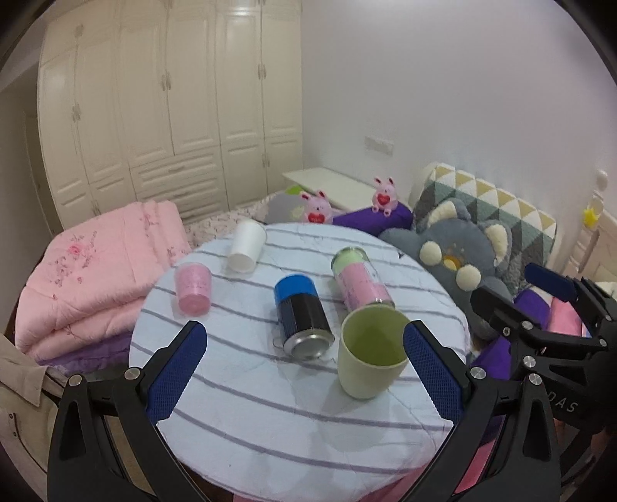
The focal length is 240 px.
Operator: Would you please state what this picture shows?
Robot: The picture shows a gripper's view of a bedroom in which cylindrical containers are arranged on a round table with a striped covering, surrounded by wardrobes, bedding and plush toys.
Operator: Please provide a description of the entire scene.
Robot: A round table covered with a white, dark-striped cloth stands in a bedroom and holds several cups and cans, with black gripper fingers visible in the foreground. Behind it are tall cream-coloured wardrobes and a folded pink quilt on the left, while a large grey plush toy and a patterned cushion lie on the right. Two small pink toy figures can be seen beyond the table.
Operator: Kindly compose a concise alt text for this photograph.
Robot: Black gripper fingers extend towards cups and cans on a round, striped table in a bedroom.
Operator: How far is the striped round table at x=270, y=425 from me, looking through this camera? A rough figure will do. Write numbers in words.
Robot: twenty-one centimetres
